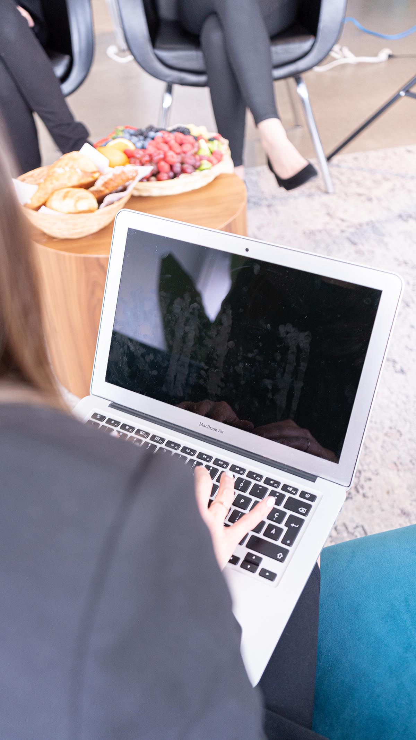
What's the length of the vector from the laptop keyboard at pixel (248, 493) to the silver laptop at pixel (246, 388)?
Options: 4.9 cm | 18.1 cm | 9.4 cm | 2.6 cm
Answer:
9.4 cm
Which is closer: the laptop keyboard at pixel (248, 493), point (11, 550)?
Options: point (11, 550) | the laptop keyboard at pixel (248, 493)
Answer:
point (11, 550)
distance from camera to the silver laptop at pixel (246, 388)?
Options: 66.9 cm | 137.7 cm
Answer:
66.9 cm
